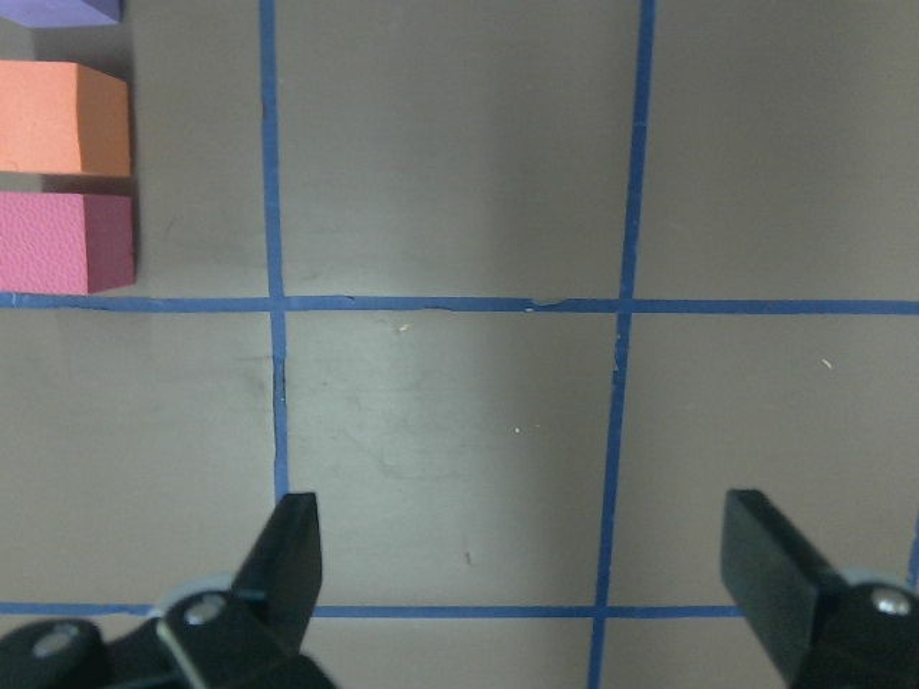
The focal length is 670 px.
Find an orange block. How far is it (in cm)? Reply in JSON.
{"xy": [62, 108], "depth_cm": 37.9}
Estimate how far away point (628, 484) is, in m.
0.49
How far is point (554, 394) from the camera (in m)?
0.48
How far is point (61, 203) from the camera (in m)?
0.39
